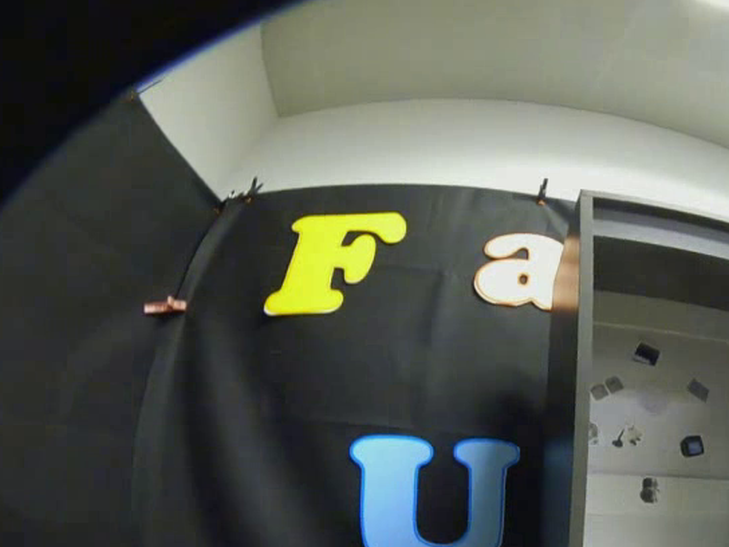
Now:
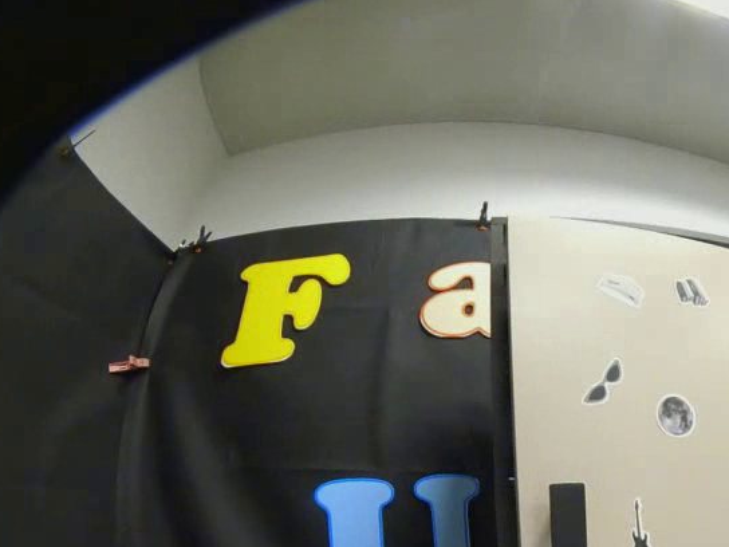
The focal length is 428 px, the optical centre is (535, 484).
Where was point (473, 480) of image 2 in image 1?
[515, 447]
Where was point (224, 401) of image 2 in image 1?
[262, 349]
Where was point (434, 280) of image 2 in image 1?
[490, 248]
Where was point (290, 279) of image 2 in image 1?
[343, 233]
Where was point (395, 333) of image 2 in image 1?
[448, 295]
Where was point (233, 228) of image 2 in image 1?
[286, 182]
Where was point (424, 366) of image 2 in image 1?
[473, 330]
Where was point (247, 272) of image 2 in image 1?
[299, 223]
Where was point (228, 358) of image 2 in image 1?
[272, 306]
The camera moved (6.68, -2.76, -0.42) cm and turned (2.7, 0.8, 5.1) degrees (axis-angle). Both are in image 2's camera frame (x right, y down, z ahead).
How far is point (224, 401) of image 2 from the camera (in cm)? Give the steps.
Match in image 1: (262, 349)
Lens distortion: too large to triangulate
Depth ≈ 73.7 cm
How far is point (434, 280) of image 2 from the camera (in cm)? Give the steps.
Match in image 1: (490, 248)
Lens distortion: too large to triangulate
Depth ≈ 86.5 cm
